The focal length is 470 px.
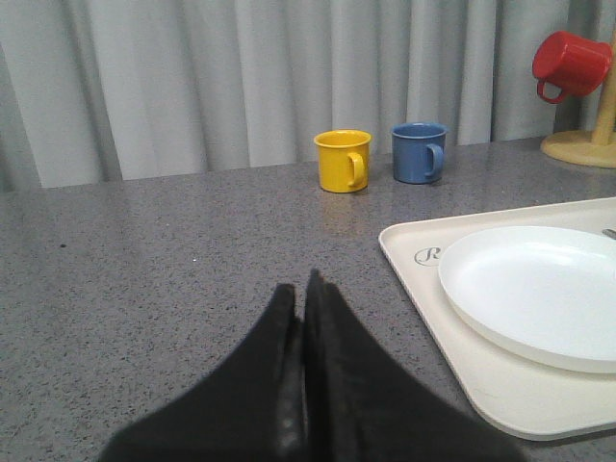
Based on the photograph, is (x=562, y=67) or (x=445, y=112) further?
(x=445, y=112)

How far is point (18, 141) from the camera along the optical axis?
70.4 cm

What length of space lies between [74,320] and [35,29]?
1.433 feet

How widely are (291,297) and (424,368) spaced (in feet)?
0.813

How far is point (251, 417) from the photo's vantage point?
6.3cm

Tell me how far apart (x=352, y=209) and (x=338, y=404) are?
0.515 meters

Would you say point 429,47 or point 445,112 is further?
point 445,112

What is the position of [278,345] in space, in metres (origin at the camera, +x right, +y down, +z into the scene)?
(-0.006, 0.025, 0.087)

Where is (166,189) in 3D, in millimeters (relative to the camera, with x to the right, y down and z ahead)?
(-207, -30, 689)

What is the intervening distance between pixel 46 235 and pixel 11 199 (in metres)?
0.172

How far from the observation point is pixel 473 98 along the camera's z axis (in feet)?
2.501

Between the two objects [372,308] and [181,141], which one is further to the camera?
[181,141]

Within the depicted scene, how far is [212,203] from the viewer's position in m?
0.628

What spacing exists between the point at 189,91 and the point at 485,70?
0.456m

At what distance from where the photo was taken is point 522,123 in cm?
79.6

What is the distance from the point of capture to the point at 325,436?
0.077 meters

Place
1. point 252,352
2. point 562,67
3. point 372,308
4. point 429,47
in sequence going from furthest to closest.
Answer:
point 429,47 > point 562,67 > point 372,308 > point 252,352

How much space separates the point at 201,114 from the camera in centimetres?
72.2

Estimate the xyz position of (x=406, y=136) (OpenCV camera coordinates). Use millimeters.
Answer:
(138, -104, 667)

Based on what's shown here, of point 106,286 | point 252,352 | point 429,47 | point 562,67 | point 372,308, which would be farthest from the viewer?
point 429,47

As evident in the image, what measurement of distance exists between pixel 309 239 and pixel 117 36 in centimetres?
39.7

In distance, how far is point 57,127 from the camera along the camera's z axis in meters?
0.687

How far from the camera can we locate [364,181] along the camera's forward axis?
630 mm
